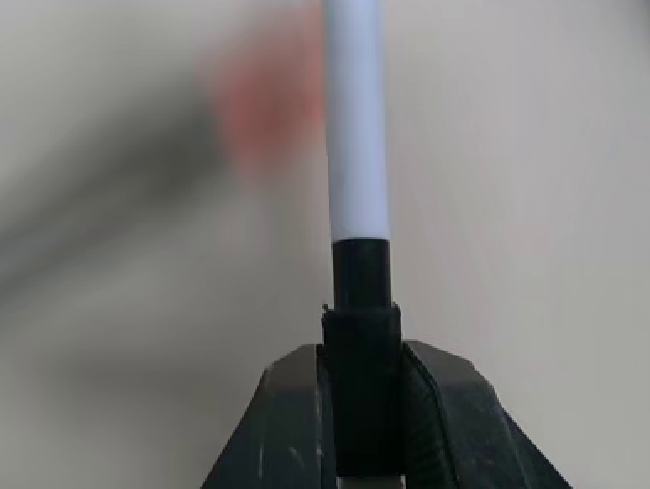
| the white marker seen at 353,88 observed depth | 3.8 inches |
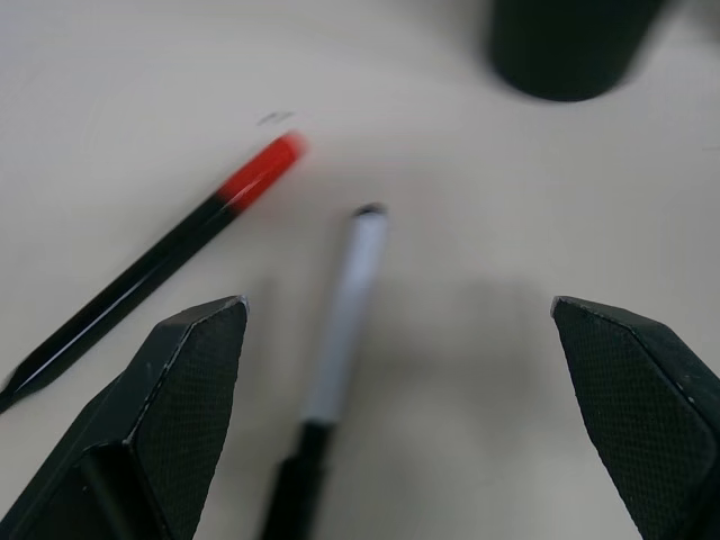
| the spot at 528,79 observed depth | 6.6 inches |
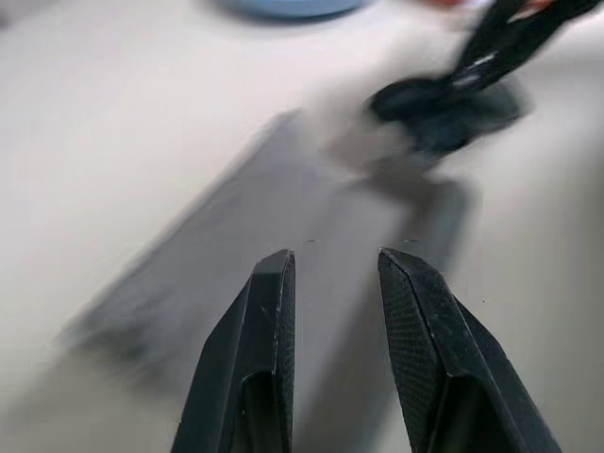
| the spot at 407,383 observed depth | 2.9 inches |
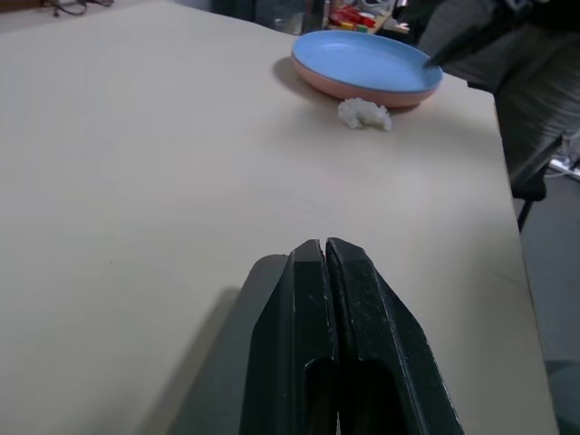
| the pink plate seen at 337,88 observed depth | 15.2 inches |
